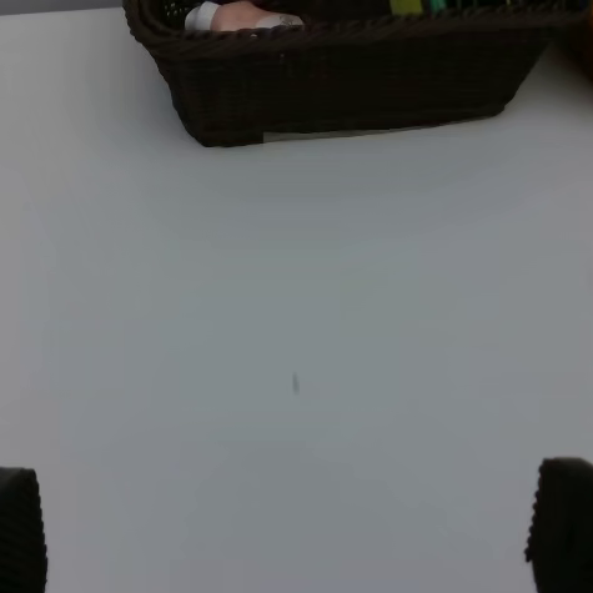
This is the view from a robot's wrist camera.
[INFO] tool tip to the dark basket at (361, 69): 15 inches
